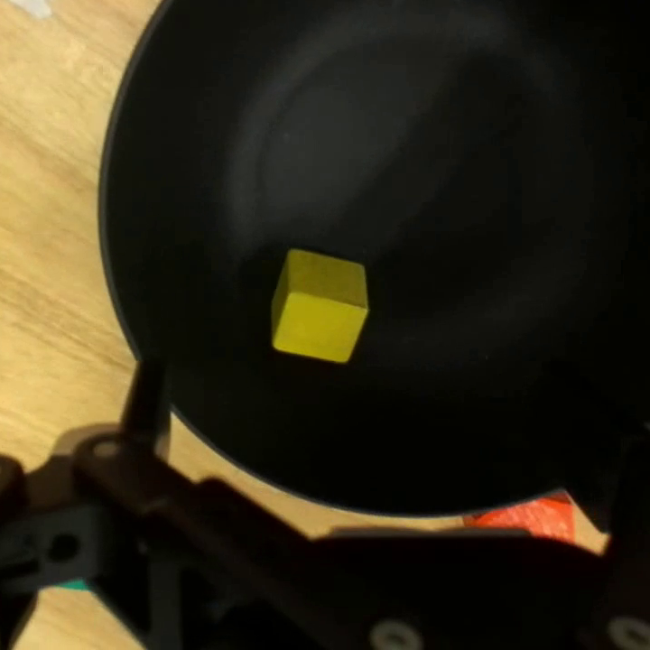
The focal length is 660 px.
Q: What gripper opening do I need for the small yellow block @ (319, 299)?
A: Roughly 1.2 inches.
